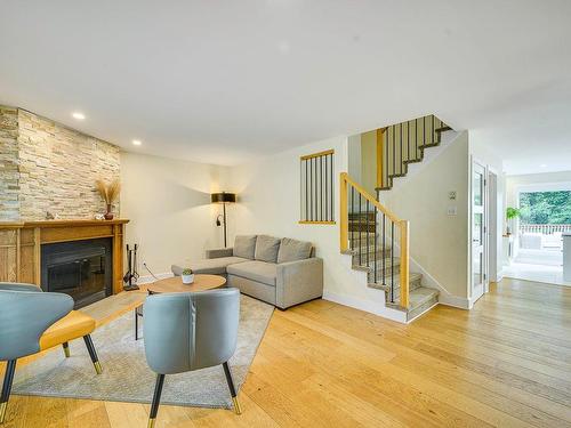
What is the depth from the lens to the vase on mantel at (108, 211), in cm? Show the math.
Edges: (108, 203), (108, 220)
True size across the line of sight ≈ 26.8 cm
Size in the image = 220 − 203 = 17 px
Focal length ≈ 260 px
Distance = focal length × true size ÷ size in the image = 260 × 26.8 ÷ 17 = 409.9 cm
